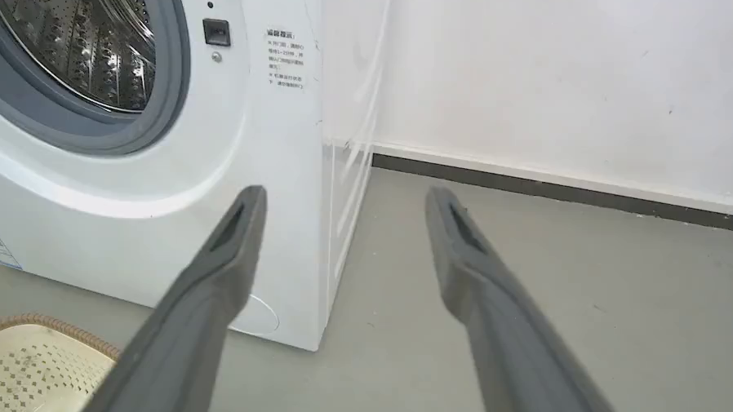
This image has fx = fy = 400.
The point at (x=304, y=293) appears at a camera distance of 51.6 cm.
In this image, the point at (x=431, y=117) is behind the point at (x=504, y=386) by roughly 81.7 cm.
Between the point at (x=339, y=152) and the point at (x=431, y=117), the distance is 46.9 cm.
Between the point at (x=471, y=6) and the point at (x=732, y=189), the object deeper in the scene is the point at (x=732, y=189).
Out of the point at (x=35, y=232) and the point at (x=339, y=152), closest to the camera is the point at (x=339, y=152).
